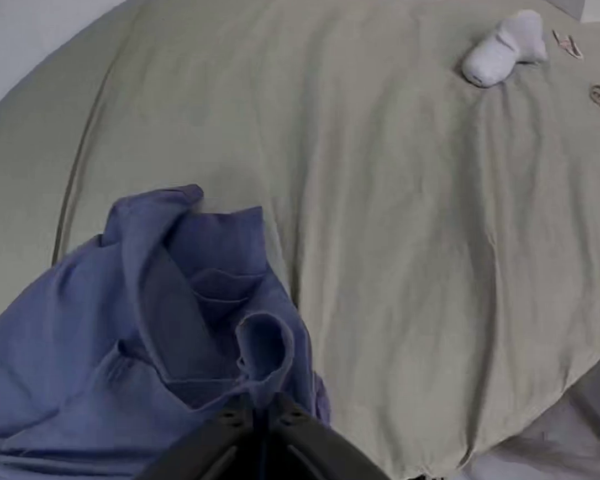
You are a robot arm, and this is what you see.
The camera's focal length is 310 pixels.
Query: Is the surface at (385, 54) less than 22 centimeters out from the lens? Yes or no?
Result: no
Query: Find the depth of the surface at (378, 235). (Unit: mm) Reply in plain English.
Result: From where the picture was taken, the surface at (378, 235) is about 190 millimeters away.
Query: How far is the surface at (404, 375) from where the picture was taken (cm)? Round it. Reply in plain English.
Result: Seen from the camera, the surface at (404, 375) lies at a depth of 15 centimeters.
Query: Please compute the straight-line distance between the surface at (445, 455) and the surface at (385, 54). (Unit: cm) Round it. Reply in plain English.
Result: Measured point to point, the surface at (445, 455) and the surface at (385, 54) are 33 centimeters apart.
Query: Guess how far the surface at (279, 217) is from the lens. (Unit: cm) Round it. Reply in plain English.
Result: From the lens, the surface at (279, 217) is about 21 centimeters away.
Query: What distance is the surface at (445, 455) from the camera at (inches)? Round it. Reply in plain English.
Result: The range from the camera to the surface at (445, 455) is 5 inches.
